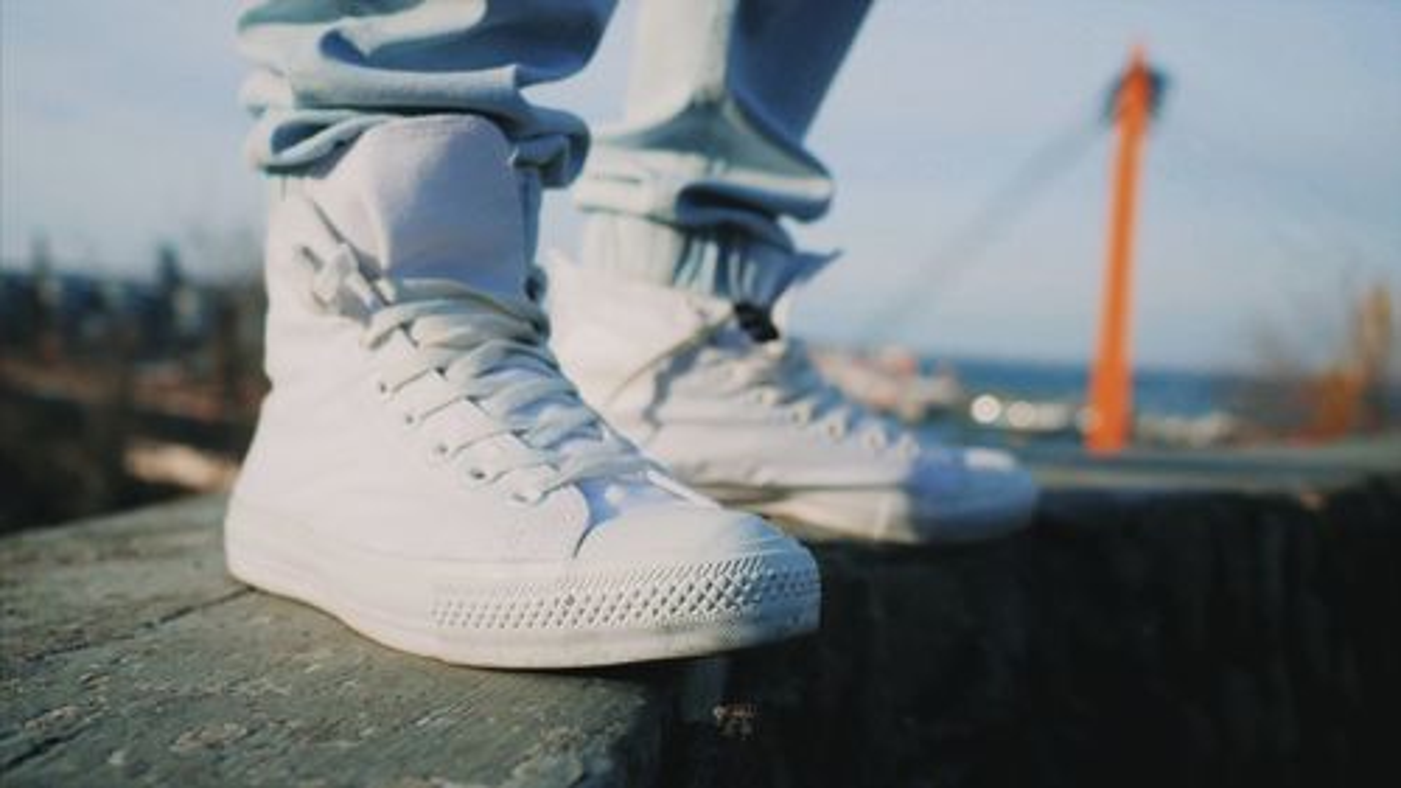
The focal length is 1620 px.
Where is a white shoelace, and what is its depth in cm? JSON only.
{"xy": [480, 365], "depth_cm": 67.6}
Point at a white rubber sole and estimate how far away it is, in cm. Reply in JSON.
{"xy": [533, 595], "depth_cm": 60.6}
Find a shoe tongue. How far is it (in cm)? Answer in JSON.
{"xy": [432, 203], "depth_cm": 68.4}
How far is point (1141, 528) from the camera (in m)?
1.181
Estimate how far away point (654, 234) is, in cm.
92.5
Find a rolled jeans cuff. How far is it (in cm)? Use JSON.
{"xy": [696, 259], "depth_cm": 92.9}
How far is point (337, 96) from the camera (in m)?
0.683
